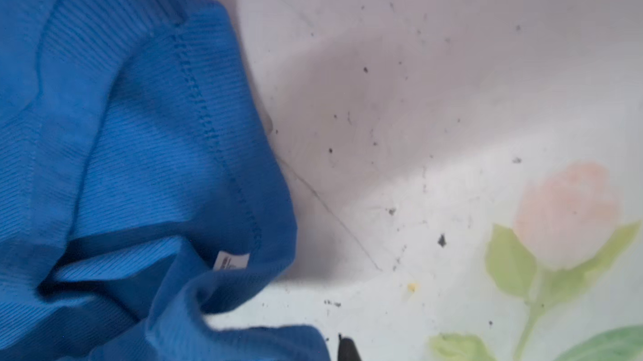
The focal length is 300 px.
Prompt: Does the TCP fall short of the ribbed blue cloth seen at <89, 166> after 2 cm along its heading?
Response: Yes

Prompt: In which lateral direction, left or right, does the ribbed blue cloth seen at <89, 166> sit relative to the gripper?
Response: Left

